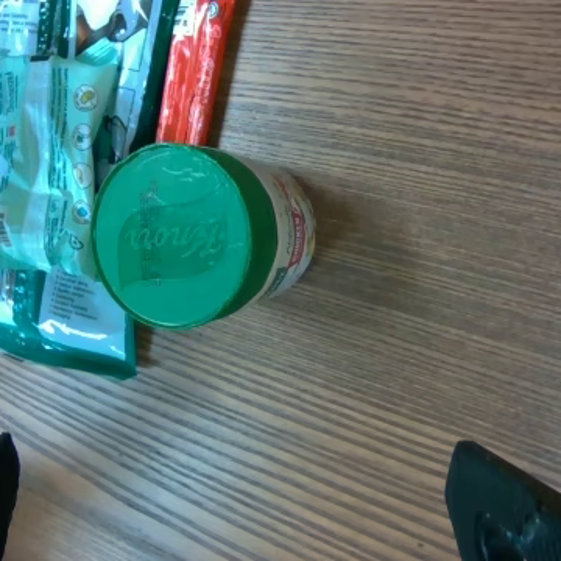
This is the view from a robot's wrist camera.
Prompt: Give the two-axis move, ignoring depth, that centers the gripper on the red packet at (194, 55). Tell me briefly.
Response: Approximately 1.9 cm left and 6.9 cm up.

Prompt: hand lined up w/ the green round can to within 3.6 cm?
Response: Yes.

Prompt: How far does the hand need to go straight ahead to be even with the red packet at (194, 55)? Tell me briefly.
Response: 19.4 cm more.

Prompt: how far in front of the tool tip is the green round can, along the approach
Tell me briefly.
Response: 9.1 cm in the pointing direction.

